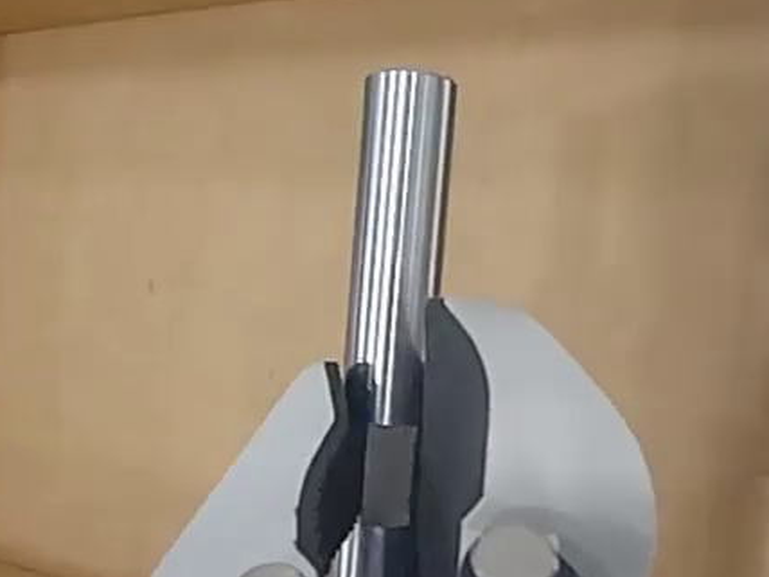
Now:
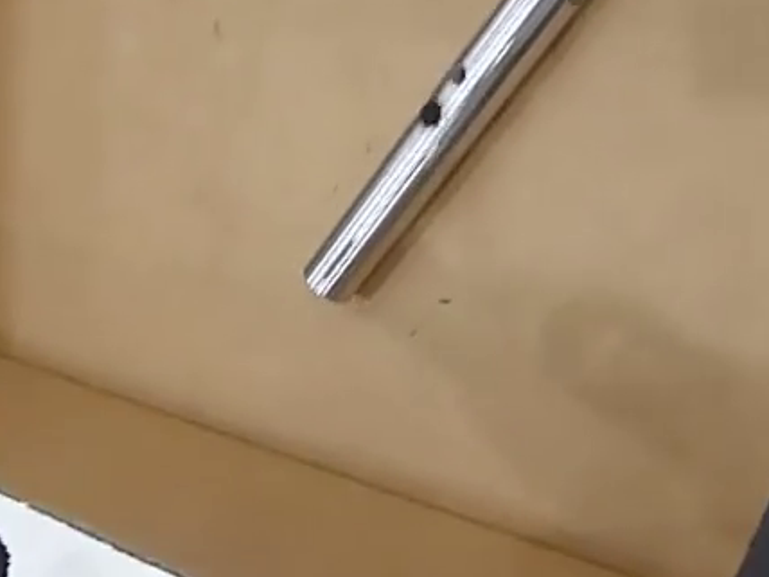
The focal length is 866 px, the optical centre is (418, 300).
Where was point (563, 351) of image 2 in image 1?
hidden
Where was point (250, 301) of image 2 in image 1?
[178, 500]
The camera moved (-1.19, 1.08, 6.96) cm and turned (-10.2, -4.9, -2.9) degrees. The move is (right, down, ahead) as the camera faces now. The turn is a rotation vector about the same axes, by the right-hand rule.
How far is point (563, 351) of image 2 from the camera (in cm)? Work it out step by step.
In image 1: hidden, so can't triangulate
Estimated depth ≈ 19.8 cm
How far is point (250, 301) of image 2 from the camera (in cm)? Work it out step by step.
In image 1: (178, 500)
Lens distortion: small
Corrected for the turn = (178, 500) rotated by (10.2, 4.9, 2.9) degrees = (255, 330)
Shift in y = 330 - 301 = 29 px
Pixels from centre = 330 - 300 = 30 px
Depth = (focal length × move down - pixels from centre × move ahead) / shift = (866 × 1.08 - 30 × 6.96) / 29 = (935.28 - 208.8) / 29 = 726.48 / 29 = 25.1 cm
